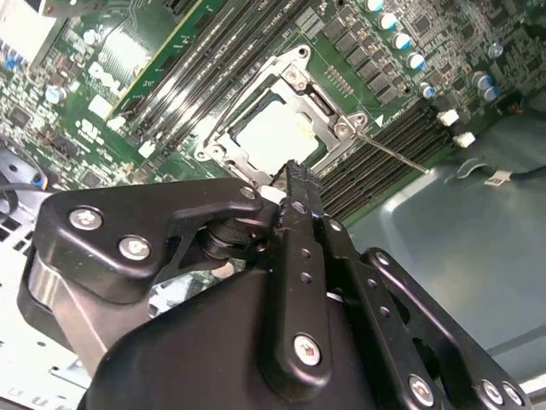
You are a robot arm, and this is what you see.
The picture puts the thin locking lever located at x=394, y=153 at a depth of 0.23 m.
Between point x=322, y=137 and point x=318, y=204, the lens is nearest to point x=318, y=204.
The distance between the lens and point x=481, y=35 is 0.19 m.
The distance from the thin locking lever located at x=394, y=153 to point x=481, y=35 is 0.08 m.
